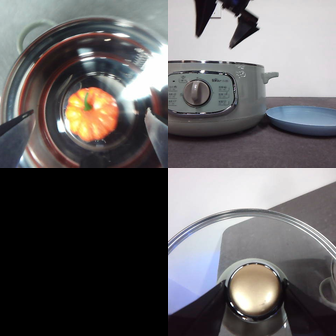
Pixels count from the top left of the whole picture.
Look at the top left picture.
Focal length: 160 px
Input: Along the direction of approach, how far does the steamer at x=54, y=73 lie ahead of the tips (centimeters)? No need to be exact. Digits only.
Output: 13
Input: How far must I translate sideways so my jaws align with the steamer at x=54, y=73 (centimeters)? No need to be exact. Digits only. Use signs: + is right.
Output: -6
